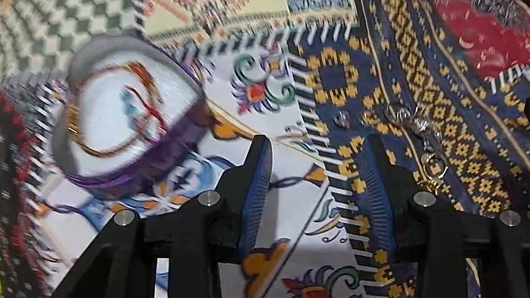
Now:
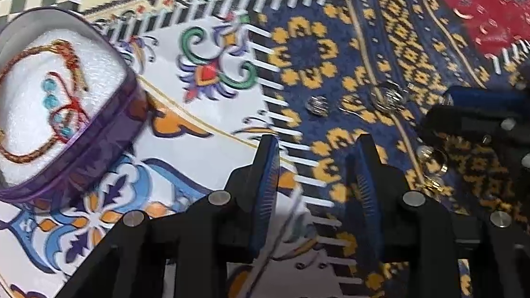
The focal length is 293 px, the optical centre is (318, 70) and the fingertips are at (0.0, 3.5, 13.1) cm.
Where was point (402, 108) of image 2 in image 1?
[410, 122]
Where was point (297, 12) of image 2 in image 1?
[327, 44]
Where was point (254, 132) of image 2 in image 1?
[293, 138]
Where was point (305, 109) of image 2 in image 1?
[332, 121]
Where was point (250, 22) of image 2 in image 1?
[290, 52]
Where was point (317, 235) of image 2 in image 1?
[340, 216]
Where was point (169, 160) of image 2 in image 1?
[228, 157]
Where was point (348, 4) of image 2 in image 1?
[368, 37]
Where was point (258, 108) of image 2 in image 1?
[296, 120]
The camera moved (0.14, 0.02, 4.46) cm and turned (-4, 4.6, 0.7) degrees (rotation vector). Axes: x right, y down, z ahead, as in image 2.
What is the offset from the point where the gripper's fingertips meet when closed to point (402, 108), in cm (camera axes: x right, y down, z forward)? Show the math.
In image 1: (410, 122)
Lens distortion: too large to triangulate
Depth by eye: about 17.6 cm
Right of the camera: about 5.2 cm
Down from the camera: about 2.4 cm
From the fingertips = (right, down, depth) - fingertips = (5.2, 2.4, 17.6) - (0.0, 3.5, 13.1) = (5.2, -1.1, 4.5) cm
Between the fingers? no
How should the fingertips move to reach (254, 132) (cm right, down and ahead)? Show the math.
In image 1: (293, 138)
Lens distortion: too large to triangulate
Depth by eye: about 14.1 cm
Right of the camera: about -3.2 cm
Down from the camera: about 3.1 cm
From the fingertips = (right, down, depth) - fingertips = (-3.2, 3.1, 14.1) - (0.0, 3.5, 13.1) = (-3.2, -0.4, 1.0) cm
Between the fingers? maybe
